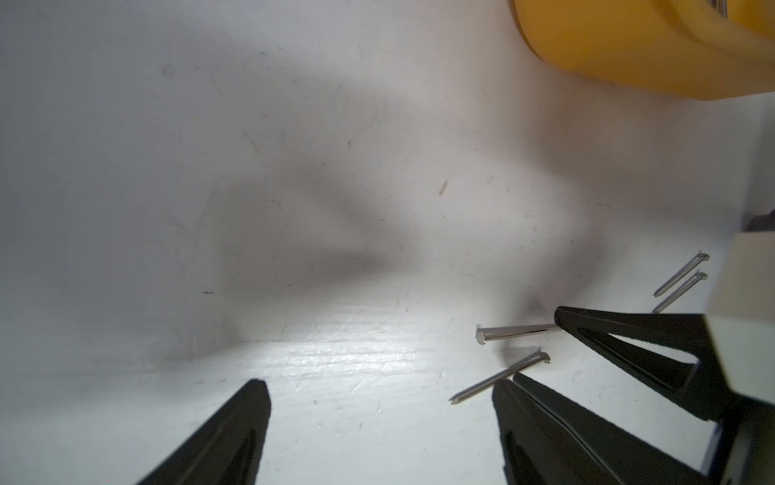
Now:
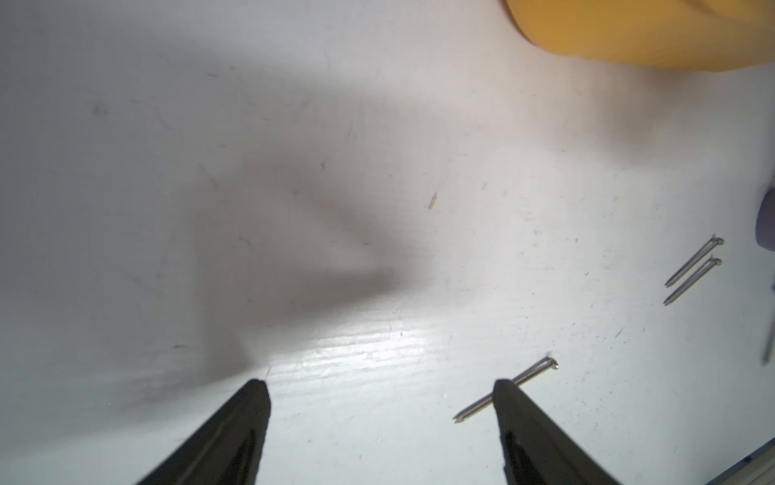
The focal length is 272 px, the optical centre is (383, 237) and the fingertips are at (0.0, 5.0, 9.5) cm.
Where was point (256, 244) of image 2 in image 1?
[285, 208]
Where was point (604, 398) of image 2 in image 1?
[593, 401]
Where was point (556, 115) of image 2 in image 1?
[557, 124]
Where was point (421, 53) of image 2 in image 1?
[440, 55]
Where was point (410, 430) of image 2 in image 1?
[408, 406]
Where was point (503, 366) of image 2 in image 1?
[498, 354]
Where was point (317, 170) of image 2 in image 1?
[343, 147]
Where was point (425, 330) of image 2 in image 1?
[428, 309]
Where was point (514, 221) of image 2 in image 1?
[515, 216]
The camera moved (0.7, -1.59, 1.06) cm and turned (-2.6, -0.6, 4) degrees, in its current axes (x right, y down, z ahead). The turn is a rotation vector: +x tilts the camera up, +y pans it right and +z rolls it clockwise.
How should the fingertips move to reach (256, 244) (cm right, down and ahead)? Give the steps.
Same point in image 1: (285, 208)
Lens distortion: small, but non-square pixels can throw off triangulation
Depth ≈ 10.0 cm
Right of the camera = (x - centre x) × depth / focal length = (256 - 383) × 10.0 / 272 = -4.7 cm
Down from the camera = (y - centre y) × depth / focal length = (244 - 237) × 10.0 / 272 = 0.3 cm
Offset = (right, down, depth) - fingertips = (-4.7, 0.3, 10.0) - (0.0, 5.0, 9.5) = (-4.7, -4.7, 0.5) cm
Between the fingers? no
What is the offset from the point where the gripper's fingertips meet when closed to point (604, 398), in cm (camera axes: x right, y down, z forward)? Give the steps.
Same point in image 1: (593, 401)
Lens distortion: small
With the camera's turn undone = (593, 401) rotated by (2.6, 0.6, -4) degrees = (603, 371)
Shift in y = 371 - 398 = -27 px
Pixels from centre = 371 - 237 = 134 px
Depth = (focal length × move down - pixels from centre × move ahead) / shift = (272 × (-1.59) - 134 × 1.06) / (-27) = (-432.48 - 142.04) / (-27) = -574.52 / (-27) = 21.3 cm
Right of the camera ≈ 17.4 cm
Down from the camera ≈ 11.8 cm
Offset = (right, down, depth) - fingertips = (17.4, 11.8, 21.3) - (0.0, 5.0, 9.5) = (17.4, 6.8, 11.8) cm
Between the fingers? no
